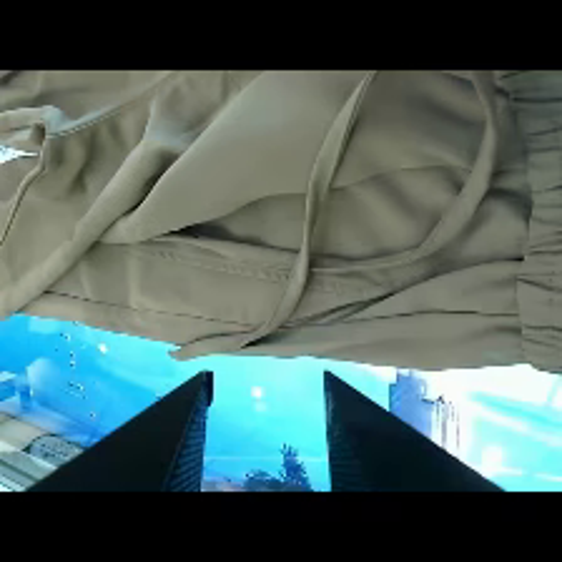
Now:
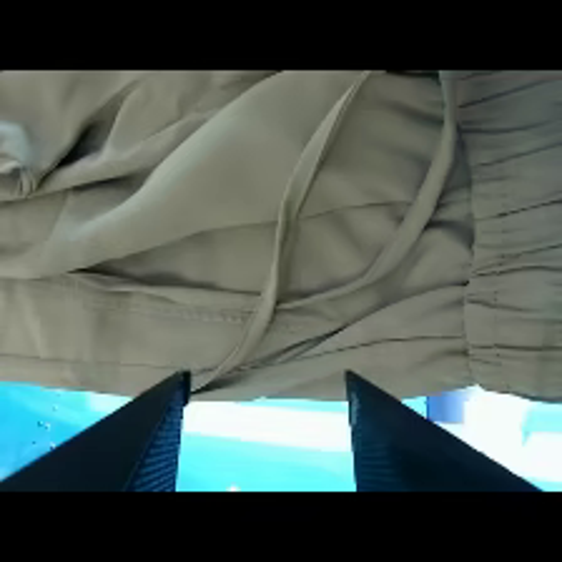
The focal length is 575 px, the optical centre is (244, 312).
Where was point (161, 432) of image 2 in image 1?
on the gripper
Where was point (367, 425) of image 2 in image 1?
on the gripper
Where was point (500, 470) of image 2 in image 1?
on the gripper
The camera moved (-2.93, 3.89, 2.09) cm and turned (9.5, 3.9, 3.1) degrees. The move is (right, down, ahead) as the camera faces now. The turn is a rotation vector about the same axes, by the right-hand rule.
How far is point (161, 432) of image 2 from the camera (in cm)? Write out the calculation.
In image 1: it moves with the camera, so can't triangulate
Depth: about 13.6 cm
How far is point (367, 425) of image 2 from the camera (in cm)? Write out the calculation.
In image 1: it moves with the camera, so can't triangulate
Depth: about 13.9 cm
